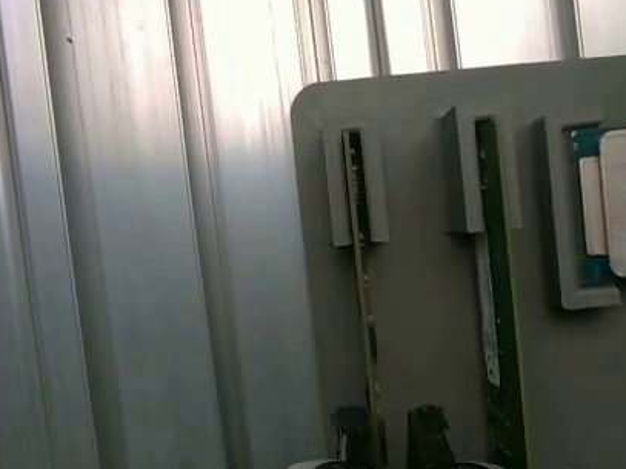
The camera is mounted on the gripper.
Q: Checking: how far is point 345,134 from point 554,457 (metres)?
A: Straight line: 0.12 m.
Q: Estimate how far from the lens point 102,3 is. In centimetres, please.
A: Estimated at 20 cm.
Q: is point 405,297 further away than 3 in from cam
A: yes
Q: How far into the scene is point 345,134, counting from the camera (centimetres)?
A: Roughly 16 cm from the viewpoint.
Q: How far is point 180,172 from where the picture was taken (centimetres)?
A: Approximately 19 cm.
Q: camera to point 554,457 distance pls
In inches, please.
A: The depth is 7 in.
